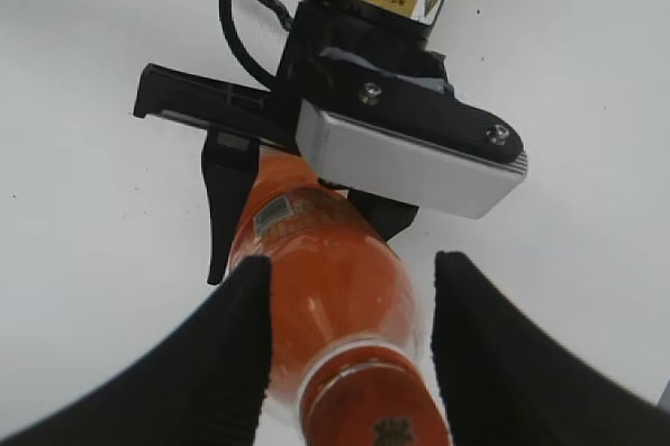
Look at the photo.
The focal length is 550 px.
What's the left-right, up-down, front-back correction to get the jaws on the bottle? I'd say 0.3 cm to the left, 0.6 cm down and 1.8 cm back.
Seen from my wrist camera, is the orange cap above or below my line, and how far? Offset is 0.9 cm down.
